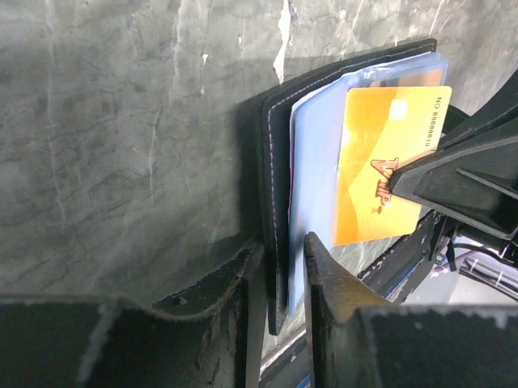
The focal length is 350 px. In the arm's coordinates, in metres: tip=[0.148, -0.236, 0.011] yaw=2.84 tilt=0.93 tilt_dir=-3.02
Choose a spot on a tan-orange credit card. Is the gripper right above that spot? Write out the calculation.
Tan-orange credit card: at (395, 115)
Going straight down, the gripper lands at: (285, 237)
Offset right in the image ≈ 0.063 m
Offset up in the image ≈ 0.040 m
Image right, in the arm's axes = (cos(yaw), sin(yaw)) = (cos(2.84), sin(2.84)) = (-0.955, 0.297)
Image up, in the arm's axes = (-sin(yaw), cos(yaw)) = (-0.297, -0.955)
Move = offset right * image right + offset up * image up = 0.063 * (-0.955, 0.297) + 0.040 * (-0.297, -0.955) = (-0.072, -0.019) m
Target = tip + move = (0.148, -0.236) + (-0.072, -0.019) = (0.076, -0.255) m
Length of the move = sqrt((-0.072)^2 + (-0.019)^2) = 0.074 m
Lined up (within 0.02 m)? 0.074 >= 0.02, so no
